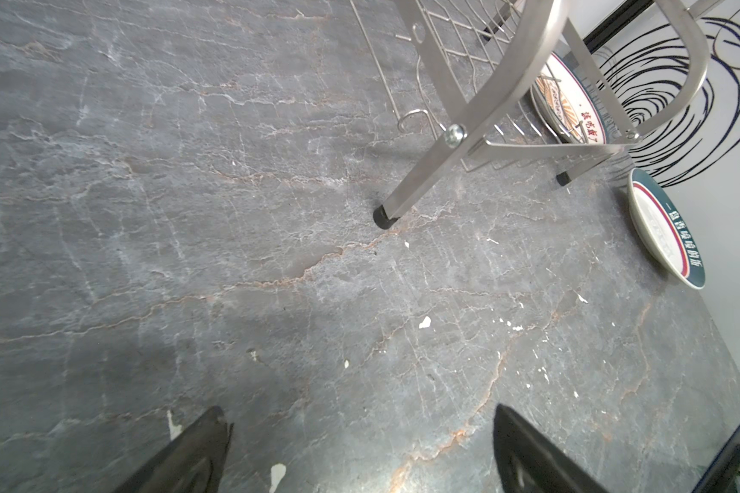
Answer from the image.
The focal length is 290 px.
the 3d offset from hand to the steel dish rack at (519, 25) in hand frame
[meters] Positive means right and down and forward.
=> (0.058, -0.110, 0.065)
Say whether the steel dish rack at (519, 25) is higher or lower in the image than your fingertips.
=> higher
